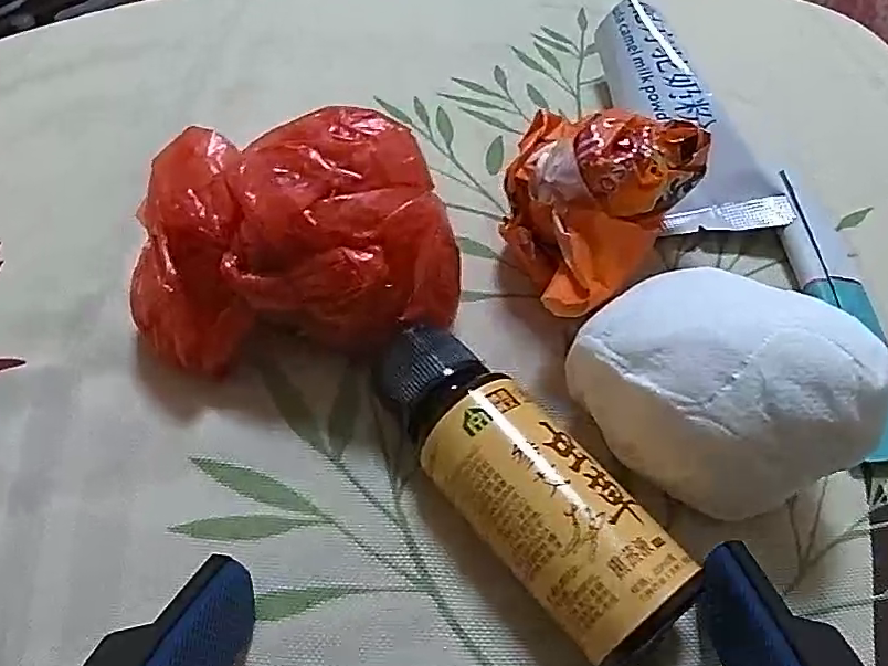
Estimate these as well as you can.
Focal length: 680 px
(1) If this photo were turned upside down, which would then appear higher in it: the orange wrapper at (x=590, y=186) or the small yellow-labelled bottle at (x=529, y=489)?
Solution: the small yellow-labelled bottle
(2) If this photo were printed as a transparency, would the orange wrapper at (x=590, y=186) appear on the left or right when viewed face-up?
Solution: right
